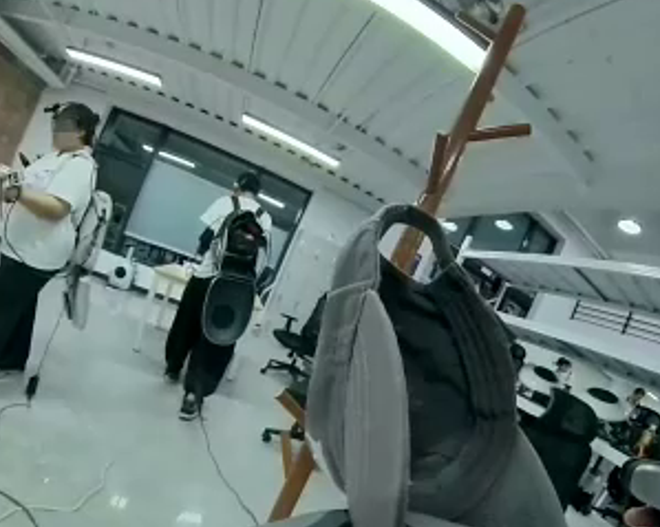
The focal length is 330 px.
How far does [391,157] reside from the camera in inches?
156.07

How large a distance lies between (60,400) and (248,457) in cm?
120.8

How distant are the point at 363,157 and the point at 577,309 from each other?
17.360 feet

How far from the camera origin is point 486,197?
3.589m

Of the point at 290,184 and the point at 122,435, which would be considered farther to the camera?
the point at 290,184

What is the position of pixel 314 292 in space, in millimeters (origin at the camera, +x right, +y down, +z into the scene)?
(-244, 438, 5191)

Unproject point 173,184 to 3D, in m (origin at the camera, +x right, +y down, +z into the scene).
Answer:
(-2.328, -1.259, 4.911)

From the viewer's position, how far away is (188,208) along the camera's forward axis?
16.387ft

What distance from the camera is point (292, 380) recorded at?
3.599 meters

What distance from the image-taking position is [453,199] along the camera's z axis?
412.8 cm

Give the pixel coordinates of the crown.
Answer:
(460, 382)

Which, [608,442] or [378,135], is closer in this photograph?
[608,442]

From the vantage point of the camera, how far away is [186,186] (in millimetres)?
4966

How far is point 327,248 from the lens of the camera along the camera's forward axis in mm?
5264

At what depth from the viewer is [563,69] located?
67.06 inches

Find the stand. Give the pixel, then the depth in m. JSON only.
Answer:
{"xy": [471, 113], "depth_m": 0.484}

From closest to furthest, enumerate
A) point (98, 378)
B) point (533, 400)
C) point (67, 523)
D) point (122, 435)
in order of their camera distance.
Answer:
point (67, 523) < point (122, 435) < point (533, 400) < point (98, 378)

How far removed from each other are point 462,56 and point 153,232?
15.354 ft

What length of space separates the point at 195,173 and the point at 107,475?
4565 mm
